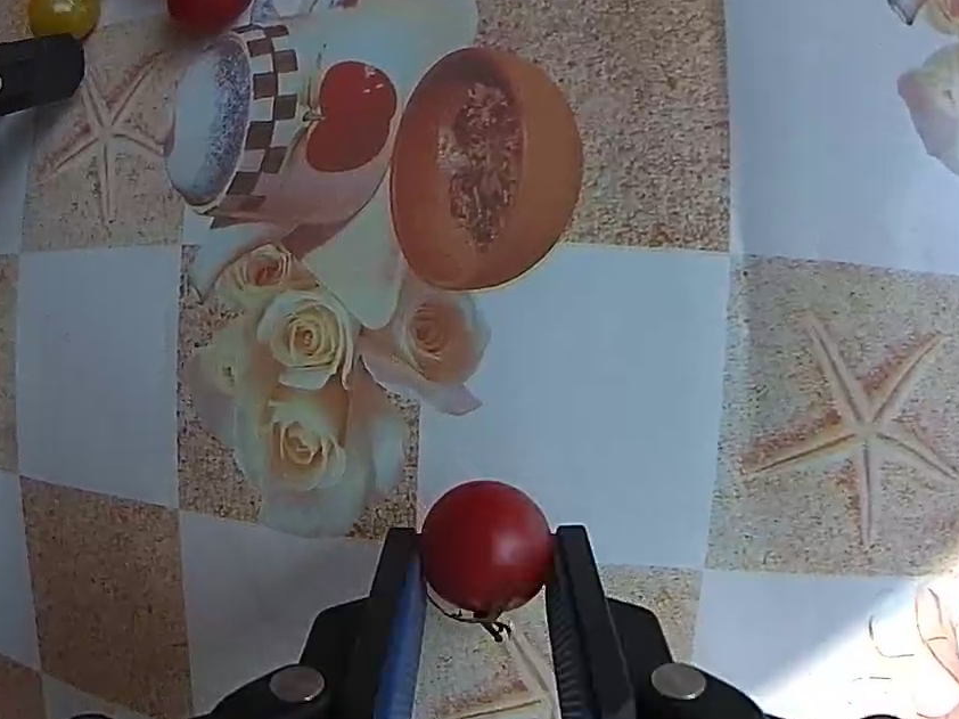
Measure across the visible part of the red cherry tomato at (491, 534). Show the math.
True span: about 2.2 cm
Opposite edges: (455, 608), (515, 488)
Span in pixels = sqrt((515 - 455)^2 + (608 - 488)^2) = 134 px
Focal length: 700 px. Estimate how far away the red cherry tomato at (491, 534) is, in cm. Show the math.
Depth = focal length * true span / span in pixels = 700 * 2.2 / 134 = 11.5 cm
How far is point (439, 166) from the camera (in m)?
0.146
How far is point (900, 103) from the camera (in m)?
0.125
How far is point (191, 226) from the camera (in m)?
0.159
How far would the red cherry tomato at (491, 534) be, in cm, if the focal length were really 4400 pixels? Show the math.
Depth = focal length * true span / span in pixels = 4400 * 2.2 / 134 = 72.2 cm
